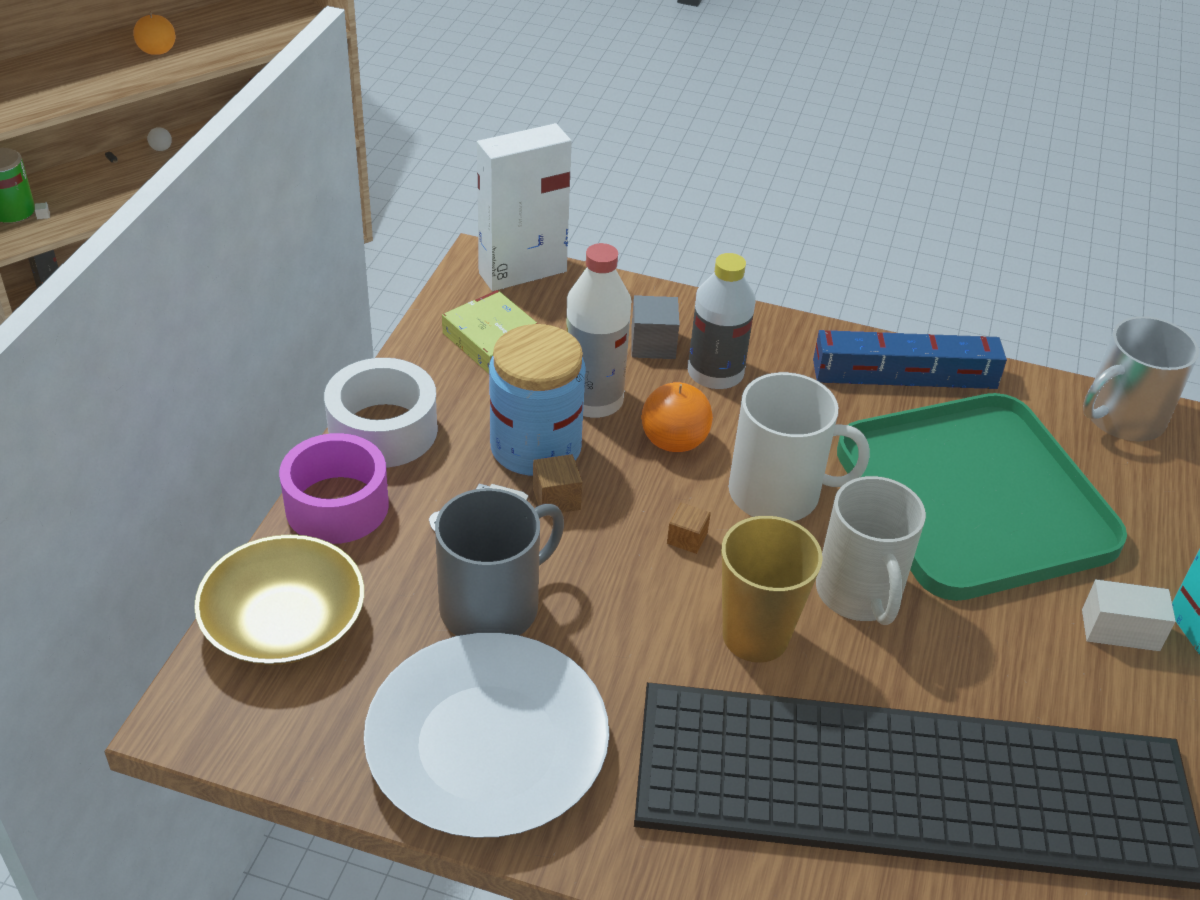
A straight line from the box located at <482, 325> to the mug located at <782, 459> would be 38 cm long.
Relative to the camera, pixel <218, 876> sits at a depth of 174 cm.
Pixel <521, 486> and pixel <1032, 553> are 48 cm apart.
The range from the camera to pixel <452, 326> is 146 cm.
Subtracting the depth of the mug located at <782, 459> from that of the box located at <482, 325> gives 20 cm.
From where the picture was taken, pixel <259, 457> is about 156 cm away.
